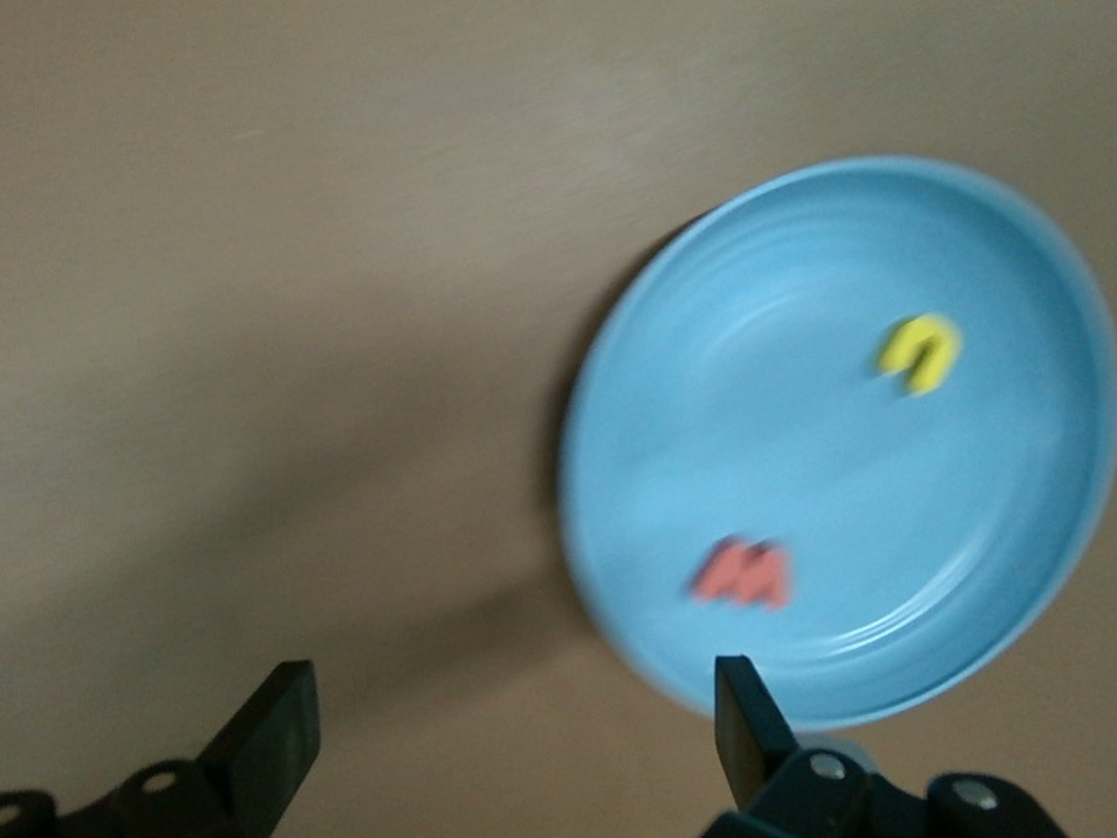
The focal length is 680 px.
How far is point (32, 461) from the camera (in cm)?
20.9
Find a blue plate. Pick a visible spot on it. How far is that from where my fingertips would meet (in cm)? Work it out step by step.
Where the fingertips would meet: at (517, 667), depth ≈ 16.4 cm
Blue plate: at (739, 411), depth ≈ 23.7 cm
Forward = object depth - fingertip depth = 23.7 - 16.4 = 7.3 cm
Right of the fingertips ≈ 7.3 cm
Down from the fingertips ≈ -6.4 cm
Straight-line distance = √(forward² + right² + down²) = √(7.3² + 7.3² + (-6.4)²) = 12.1 cm
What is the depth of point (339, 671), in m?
0.238
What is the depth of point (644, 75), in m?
0.213
